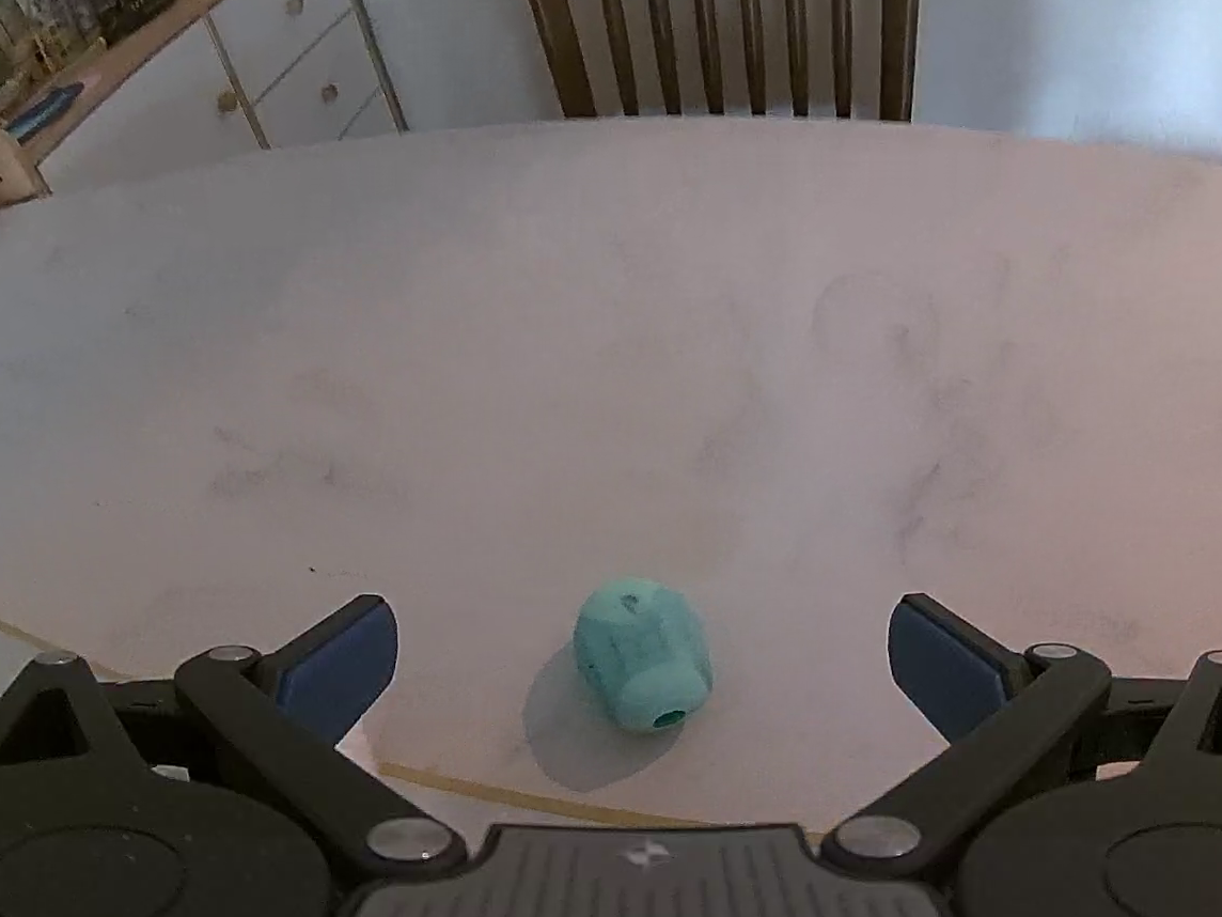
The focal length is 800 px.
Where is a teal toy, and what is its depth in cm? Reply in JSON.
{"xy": [643, 670], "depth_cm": 17.7}
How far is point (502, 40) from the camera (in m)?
1.022
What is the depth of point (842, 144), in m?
0.329
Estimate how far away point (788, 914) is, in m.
0.048
